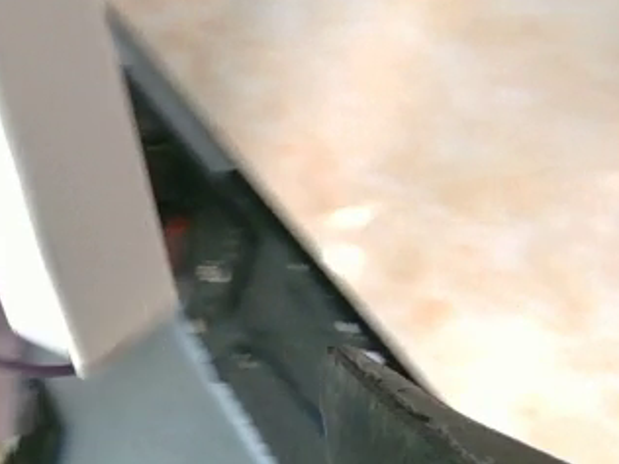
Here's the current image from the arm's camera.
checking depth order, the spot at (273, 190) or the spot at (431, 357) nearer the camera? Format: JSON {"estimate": "spot at (431, 357)"}
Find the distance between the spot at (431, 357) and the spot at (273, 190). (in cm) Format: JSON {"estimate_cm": 12.9}
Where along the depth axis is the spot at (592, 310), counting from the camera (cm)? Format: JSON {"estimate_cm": 31.7}
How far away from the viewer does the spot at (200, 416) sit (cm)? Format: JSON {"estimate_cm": 55.2}
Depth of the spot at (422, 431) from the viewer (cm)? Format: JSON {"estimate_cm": 10.7}
